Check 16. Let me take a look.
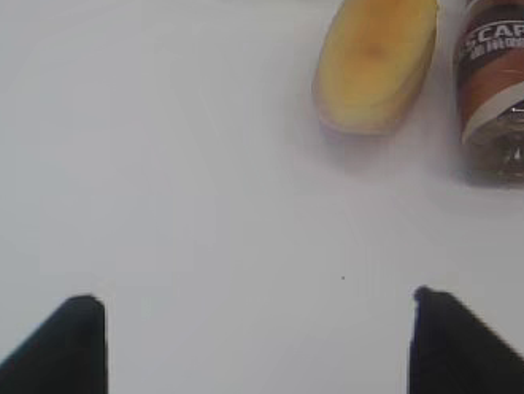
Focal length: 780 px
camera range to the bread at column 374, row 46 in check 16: 15.9 in.
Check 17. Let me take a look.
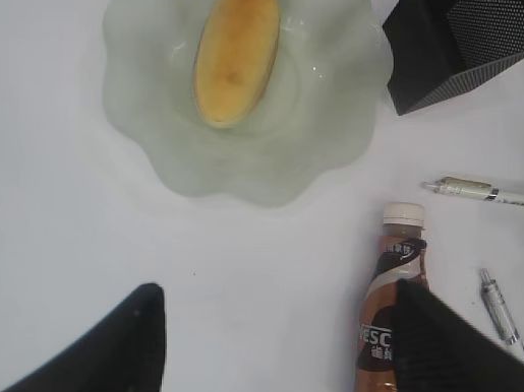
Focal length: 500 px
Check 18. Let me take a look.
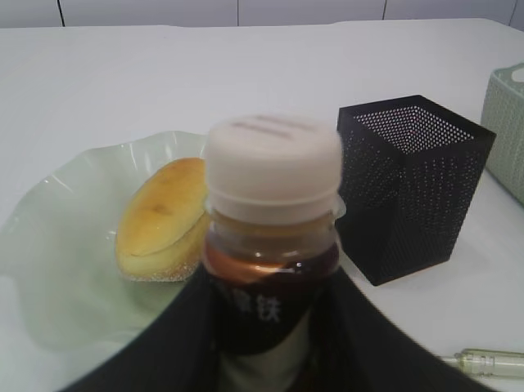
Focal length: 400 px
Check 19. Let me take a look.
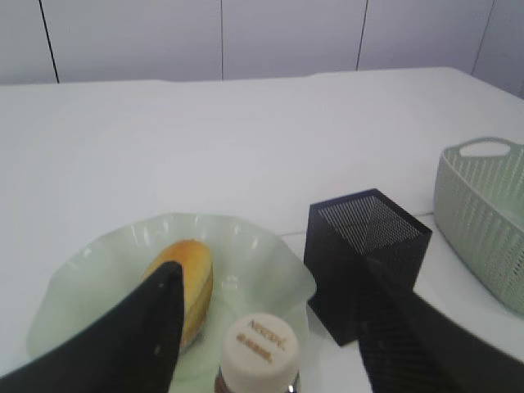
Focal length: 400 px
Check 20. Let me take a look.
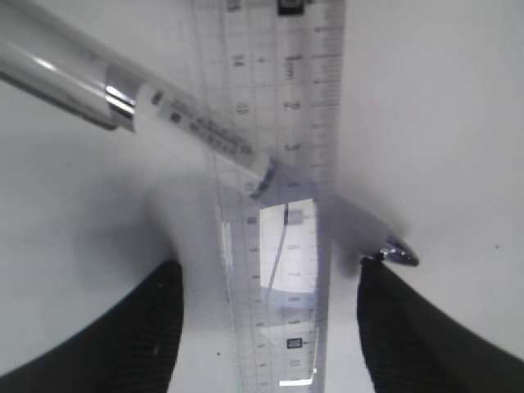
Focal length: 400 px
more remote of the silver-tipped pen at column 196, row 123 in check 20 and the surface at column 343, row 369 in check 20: The surface at column 343, row 369 in check 20.
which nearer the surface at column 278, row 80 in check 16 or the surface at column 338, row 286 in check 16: The surface at column 338, row 286 in check 16.
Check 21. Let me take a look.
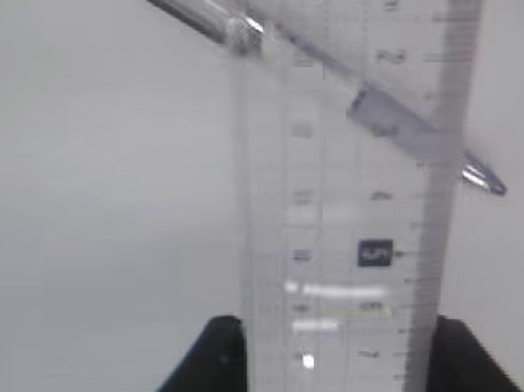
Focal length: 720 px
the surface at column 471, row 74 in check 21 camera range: 8.6 in.
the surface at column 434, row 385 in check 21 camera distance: 4.0 in.
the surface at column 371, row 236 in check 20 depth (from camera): 4.5 in.
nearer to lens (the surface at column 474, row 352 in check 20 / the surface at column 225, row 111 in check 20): The surface at column 474, row 352 in check 20.
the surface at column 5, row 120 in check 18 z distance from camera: 19.4 in.
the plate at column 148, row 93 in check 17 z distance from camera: 15.6 in.
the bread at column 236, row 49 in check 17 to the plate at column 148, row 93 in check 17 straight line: 3.3 in.
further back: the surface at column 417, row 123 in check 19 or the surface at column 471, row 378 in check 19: The surface at column 417, row 123 in check 19.
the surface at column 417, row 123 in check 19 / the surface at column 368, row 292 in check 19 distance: 29.2 in.
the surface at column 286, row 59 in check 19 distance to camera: 43.9 in.
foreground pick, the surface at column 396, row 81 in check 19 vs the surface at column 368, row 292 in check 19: The surface at column 368, row 292 in check 19.
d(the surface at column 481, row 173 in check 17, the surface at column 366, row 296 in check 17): 5.9 in.
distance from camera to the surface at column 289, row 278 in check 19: 13.9 in.
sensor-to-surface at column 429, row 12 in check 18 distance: 42.3 in.
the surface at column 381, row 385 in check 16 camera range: 14.4 in.
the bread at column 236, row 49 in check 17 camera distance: 14.2 in.
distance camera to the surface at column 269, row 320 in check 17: 16.1 in.
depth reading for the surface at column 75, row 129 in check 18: 18.8 in.
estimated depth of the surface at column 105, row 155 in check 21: 8.9 in.
